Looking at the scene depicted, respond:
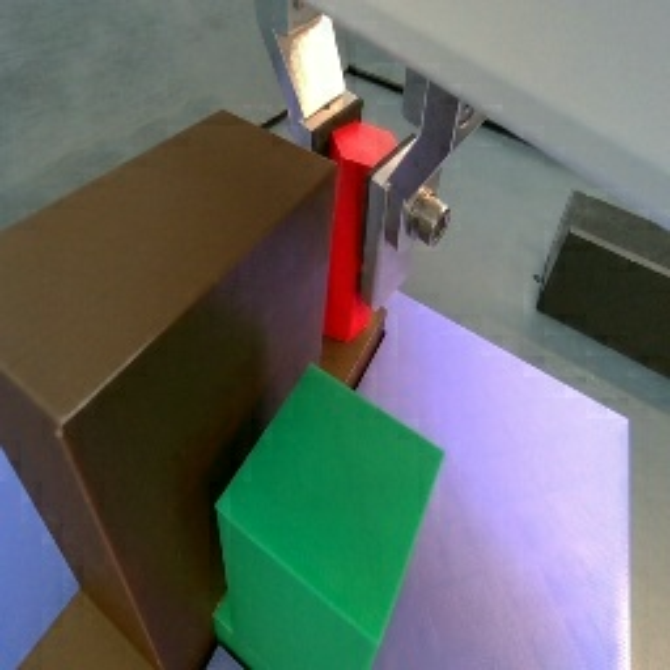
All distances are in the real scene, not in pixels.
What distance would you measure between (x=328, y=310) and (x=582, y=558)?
0.337 feet

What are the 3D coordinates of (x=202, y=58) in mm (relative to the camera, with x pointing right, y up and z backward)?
(-108, 182, -354)

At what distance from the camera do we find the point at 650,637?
16.9 cm

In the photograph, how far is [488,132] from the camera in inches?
18.37

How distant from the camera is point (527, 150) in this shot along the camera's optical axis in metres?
0.45

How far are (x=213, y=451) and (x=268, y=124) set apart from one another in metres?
0.38

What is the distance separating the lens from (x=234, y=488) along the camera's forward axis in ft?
0.23

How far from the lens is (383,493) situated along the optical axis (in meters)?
0.07

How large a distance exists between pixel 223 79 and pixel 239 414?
0.35m

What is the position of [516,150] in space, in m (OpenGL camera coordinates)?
(0.208, 0.154, -0.446)

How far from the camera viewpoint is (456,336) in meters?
0.18

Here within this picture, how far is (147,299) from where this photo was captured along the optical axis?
5.4 centimetres

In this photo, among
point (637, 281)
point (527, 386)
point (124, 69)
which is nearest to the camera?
point (527, 386)

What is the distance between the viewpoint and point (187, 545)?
0.07 m

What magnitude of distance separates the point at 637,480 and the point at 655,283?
0.09 meters

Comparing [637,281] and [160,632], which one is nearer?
[160,632]

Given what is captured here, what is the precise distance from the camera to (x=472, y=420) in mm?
154

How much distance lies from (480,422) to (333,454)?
0.10m

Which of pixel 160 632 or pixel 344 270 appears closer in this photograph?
pixel 160 632

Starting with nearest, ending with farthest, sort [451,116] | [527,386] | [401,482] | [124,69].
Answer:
[401,482] < [451,116] < [527,386] < [124,69]

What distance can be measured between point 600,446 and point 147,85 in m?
0.34

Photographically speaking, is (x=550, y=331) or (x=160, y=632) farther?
(x=550, y=331)

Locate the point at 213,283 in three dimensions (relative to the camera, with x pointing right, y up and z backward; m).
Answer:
(-0.016, 0.006, -0.057)
